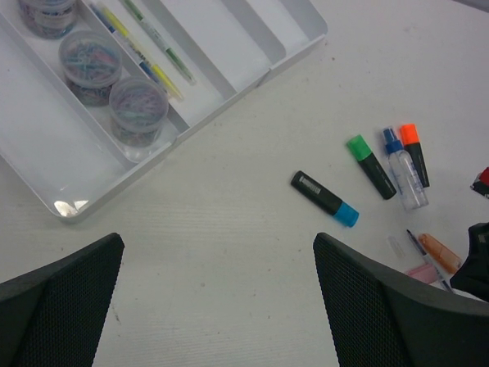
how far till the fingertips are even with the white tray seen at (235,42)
37.7 centimetres.
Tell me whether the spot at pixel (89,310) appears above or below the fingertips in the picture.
Below.
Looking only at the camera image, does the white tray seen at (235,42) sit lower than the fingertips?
No.
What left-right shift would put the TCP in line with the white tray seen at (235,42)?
1.6 centimetres right.
